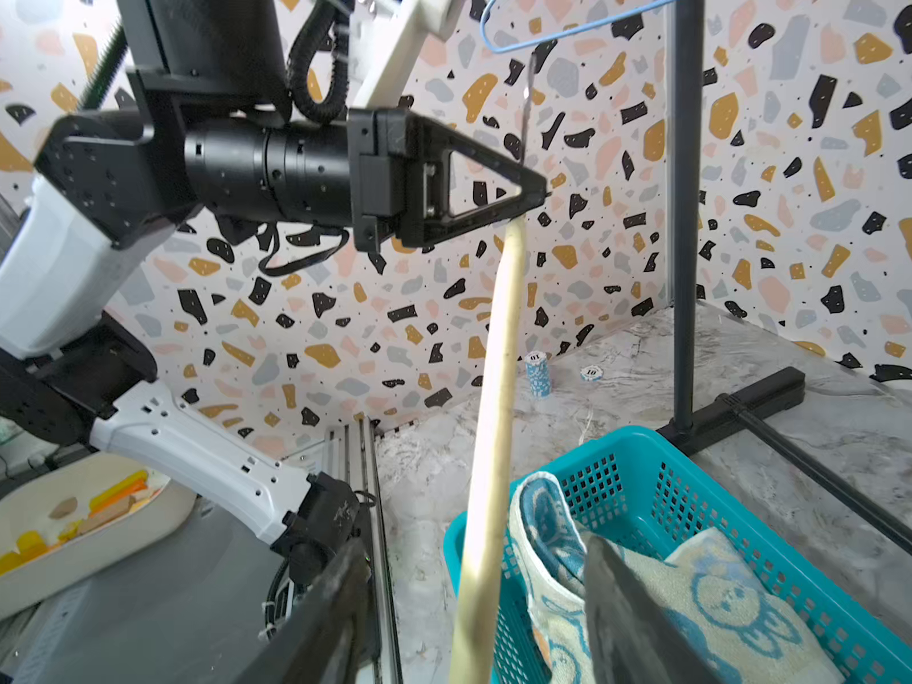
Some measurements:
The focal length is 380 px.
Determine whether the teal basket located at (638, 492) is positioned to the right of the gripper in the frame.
yes

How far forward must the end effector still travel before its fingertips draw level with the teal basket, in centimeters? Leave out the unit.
27.1

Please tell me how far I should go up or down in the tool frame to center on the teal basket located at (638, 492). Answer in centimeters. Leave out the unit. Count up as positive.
-26.7

